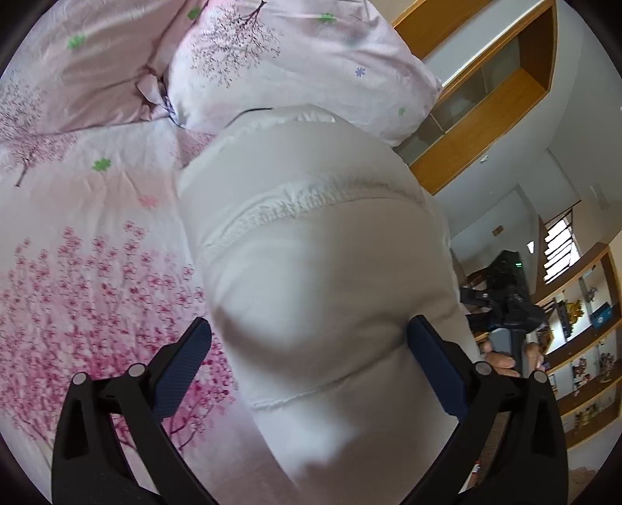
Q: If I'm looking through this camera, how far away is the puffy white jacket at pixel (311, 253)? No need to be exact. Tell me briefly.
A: 117 millimeters from the camera.
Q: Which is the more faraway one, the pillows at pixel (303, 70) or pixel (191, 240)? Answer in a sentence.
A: The pillows at pixel (303, 70) are farther.
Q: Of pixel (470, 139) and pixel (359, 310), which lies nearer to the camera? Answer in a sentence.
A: Pixel (359, 310) sits closer.
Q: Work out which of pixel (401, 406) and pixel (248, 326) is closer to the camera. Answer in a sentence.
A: The closer one is pixel (401, 406).
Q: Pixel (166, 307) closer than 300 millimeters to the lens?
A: yes
